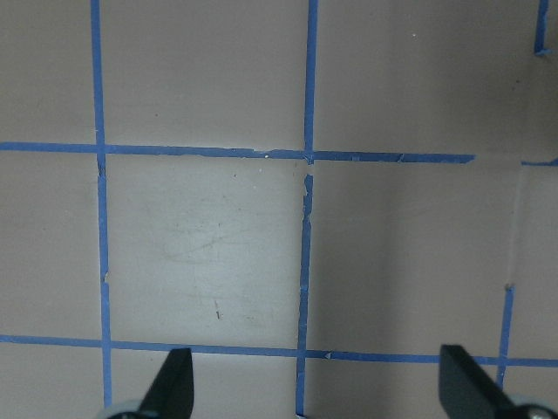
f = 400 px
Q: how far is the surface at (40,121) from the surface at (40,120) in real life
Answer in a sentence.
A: It's about 2 millimetres.
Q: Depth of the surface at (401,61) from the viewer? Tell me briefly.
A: Depth: 438 millimetres.
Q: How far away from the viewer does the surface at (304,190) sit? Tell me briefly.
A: Estimated at 462 millimetres.
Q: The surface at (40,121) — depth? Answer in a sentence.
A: I'd estimate 460 millimetres.
